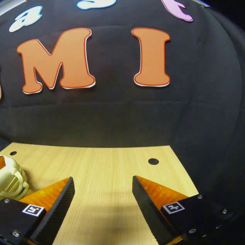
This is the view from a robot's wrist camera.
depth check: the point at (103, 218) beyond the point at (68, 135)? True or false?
false
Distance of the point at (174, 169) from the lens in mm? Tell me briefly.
The point at (174, 169) sits 515 mm from the camera.
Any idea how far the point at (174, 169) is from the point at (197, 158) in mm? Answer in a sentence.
The estimated distance from the point at (197, 158) to the point at (174, 169) is 278 mm.
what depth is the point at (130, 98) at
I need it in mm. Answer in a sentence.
The range from the camera to the point at (130, 98) is 534 mm.
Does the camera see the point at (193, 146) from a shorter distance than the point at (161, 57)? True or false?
false
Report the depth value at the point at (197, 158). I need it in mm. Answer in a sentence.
The point at (197, 158) lies at roughly 661 mm from the camera.
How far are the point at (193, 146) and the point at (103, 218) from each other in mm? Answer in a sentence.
The direct distance between the point at (193, 146) and the point at (103, 218) works out to 642 mm.
